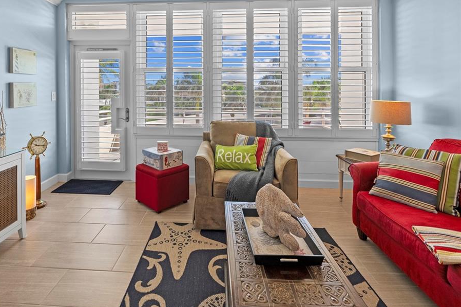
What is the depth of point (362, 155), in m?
2.82
